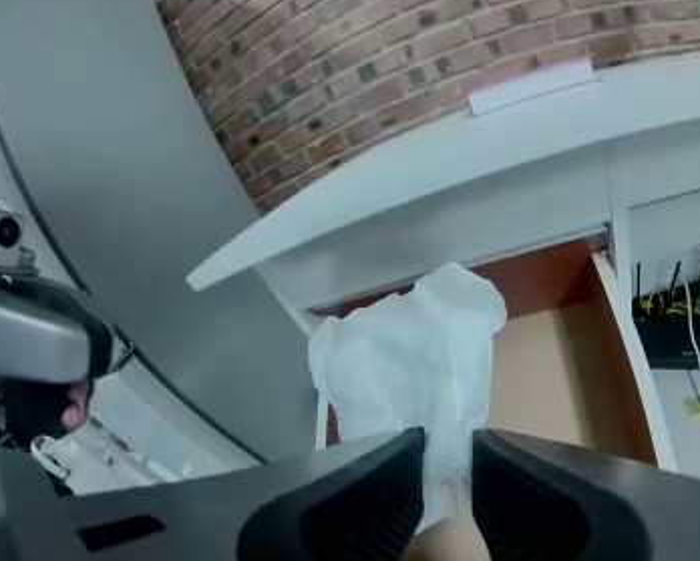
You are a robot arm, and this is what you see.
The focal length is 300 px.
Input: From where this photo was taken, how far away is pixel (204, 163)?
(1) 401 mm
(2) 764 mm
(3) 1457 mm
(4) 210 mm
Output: 2
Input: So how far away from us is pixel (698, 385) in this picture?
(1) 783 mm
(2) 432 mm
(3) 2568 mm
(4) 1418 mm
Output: 2
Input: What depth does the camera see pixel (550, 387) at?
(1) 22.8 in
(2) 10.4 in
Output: 2
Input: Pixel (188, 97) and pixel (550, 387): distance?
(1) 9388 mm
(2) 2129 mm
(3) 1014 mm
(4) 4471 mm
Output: 3
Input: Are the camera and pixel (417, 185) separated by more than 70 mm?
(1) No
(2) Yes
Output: 2
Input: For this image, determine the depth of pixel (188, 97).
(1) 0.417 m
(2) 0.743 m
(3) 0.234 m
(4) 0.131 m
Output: 2
